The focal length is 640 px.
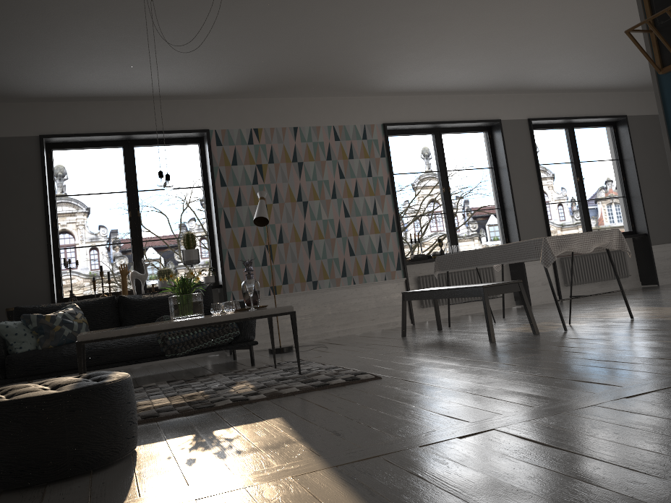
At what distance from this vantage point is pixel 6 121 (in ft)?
22.2

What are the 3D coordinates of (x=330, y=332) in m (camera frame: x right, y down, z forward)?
(-0.06, 0.97, 7.76)

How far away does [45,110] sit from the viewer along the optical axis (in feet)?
22.7

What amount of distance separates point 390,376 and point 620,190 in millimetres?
7437

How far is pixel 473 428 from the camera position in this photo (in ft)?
8.14

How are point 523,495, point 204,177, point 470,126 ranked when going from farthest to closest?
point 470,126, point 204,177, point 523,495

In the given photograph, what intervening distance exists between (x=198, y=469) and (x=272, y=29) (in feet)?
14.3

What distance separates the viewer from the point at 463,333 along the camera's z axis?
6.21m

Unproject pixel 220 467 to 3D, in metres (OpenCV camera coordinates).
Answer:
(-0.42, 0.79, 2.42)

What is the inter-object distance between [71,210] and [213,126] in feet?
103

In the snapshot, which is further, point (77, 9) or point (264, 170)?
point (264, 170)

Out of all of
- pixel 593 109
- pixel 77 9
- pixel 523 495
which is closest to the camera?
pixel 523 495

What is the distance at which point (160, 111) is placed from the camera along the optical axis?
7.34 metres

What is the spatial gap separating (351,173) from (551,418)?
5.84 meters

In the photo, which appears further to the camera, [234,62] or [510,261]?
[234,62]

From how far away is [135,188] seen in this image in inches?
290

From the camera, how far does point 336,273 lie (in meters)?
7.88

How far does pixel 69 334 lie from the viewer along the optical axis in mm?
5487

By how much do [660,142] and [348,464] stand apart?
949 centimetres

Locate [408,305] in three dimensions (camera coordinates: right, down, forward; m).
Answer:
(0.92, 0.68, 8.15)

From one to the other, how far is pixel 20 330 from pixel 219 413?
103 inches

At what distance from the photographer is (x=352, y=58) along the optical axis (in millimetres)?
6776

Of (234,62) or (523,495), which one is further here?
(234,62)
